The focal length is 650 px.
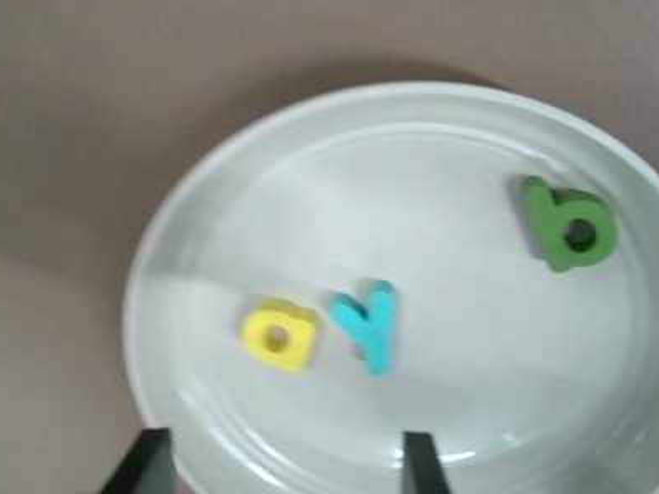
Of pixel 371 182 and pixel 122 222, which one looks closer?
pixel 371 182

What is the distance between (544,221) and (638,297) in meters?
0.044

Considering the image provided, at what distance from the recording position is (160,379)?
237 mm

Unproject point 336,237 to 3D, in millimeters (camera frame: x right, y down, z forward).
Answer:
(2, -3, 221)

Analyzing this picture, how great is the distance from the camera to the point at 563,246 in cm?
20.6

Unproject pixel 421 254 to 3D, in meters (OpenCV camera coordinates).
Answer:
(0.031, 0.002, 0.221)

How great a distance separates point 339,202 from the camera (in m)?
0.215

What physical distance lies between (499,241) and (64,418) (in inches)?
7.61

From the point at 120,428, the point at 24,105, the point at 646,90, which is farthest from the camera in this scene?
the point at 120,428

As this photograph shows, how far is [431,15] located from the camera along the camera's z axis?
19.1cm

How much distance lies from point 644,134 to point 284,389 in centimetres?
15.5

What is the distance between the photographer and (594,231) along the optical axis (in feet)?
0.674

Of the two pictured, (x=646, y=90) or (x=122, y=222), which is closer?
(x=646, y=90)

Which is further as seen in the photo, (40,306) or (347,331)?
(40,306)

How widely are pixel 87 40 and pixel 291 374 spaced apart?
137 mm

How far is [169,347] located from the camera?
23.4 cm

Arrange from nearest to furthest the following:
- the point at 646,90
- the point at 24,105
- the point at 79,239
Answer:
the point at 646,90, the point at 24,105, the point at 79,239

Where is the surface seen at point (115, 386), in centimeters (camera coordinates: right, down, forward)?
(-8.7, 5.7, 26.4)

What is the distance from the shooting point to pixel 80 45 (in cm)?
20.5

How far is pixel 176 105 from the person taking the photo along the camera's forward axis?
21.1 cm

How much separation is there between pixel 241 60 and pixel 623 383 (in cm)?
17.3

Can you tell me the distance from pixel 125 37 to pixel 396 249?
11.2cm

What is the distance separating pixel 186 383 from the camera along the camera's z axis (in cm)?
24.3
